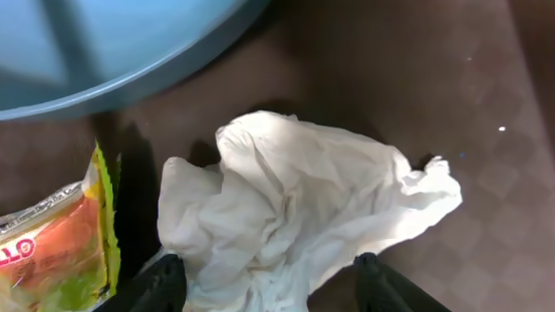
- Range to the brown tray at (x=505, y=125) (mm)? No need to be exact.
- ~122 millimetres
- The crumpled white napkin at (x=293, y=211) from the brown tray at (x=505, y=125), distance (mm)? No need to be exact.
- ~86 millimetres
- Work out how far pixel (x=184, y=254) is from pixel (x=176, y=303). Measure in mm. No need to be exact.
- ~14 millimetres
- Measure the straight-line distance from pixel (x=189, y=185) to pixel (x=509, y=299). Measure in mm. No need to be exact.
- ~116 millimetres
